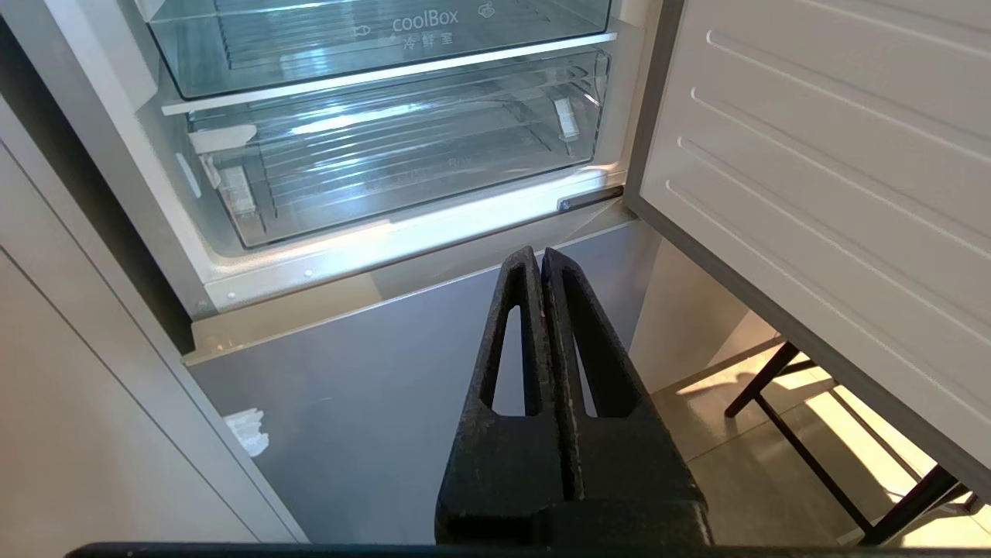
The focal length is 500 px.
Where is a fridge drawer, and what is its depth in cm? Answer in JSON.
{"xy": [321, 160], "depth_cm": 50.3}
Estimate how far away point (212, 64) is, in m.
0.41
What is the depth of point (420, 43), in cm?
47.8
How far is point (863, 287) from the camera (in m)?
0.39
